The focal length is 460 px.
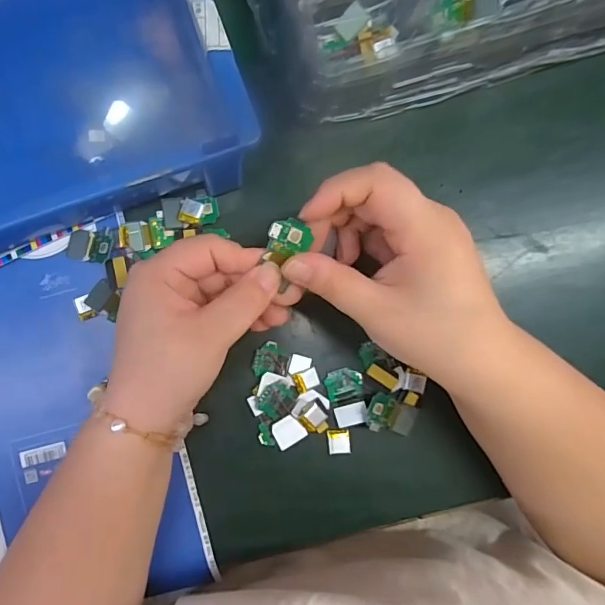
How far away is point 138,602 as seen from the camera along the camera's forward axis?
0.277 m

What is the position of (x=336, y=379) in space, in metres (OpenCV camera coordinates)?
(0.017, 0.053, 0.332)

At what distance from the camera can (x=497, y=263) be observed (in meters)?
0.360

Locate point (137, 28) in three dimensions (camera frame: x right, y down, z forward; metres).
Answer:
(-0.123, -0.197, 0.319)

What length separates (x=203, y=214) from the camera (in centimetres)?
32.1

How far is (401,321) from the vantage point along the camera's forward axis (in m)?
0.249

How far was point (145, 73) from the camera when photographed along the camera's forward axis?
0.313 m

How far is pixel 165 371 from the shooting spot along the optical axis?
229 mm

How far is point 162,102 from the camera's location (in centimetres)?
31.1

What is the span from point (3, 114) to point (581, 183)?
0.406 m

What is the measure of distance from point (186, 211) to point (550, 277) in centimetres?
25.7

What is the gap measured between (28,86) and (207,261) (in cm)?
20.2

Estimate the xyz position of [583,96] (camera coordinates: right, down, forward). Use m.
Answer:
(0.189, -0.147, 0.380)

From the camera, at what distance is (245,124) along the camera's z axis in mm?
266

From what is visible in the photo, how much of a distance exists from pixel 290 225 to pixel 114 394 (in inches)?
5.21

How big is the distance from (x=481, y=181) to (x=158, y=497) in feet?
0.997

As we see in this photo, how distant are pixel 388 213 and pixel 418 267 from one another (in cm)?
3.0

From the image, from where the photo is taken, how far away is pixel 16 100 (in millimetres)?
297
